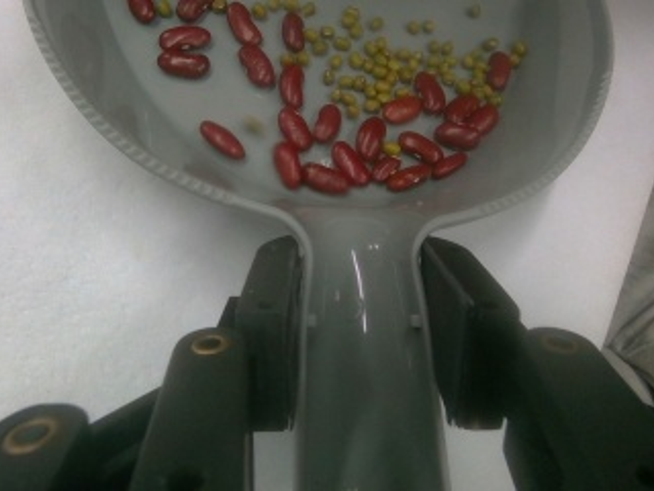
Quick sanity check: point (366, 395) more than 3.4 centimetres out from the camera? (Y/N)
Y
Compute the depth of point (511, 125) in camera coordinates.
14.5 centimetres
How far is it from point (366, 395) over to point (240, 277)?
6.0 centimetres
